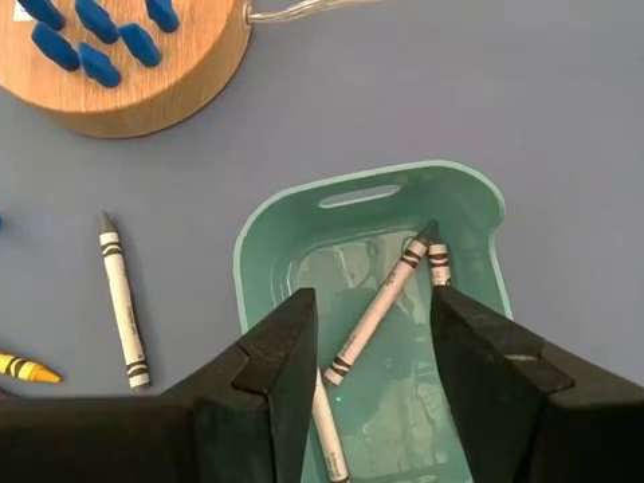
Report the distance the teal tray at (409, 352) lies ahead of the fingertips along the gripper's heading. 8.4 cm.
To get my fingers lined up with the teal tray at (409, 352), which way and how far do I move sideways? 2.7 cm to the right.
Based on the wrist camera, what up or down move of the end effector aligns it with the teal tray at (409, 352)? 6.9 cm down.
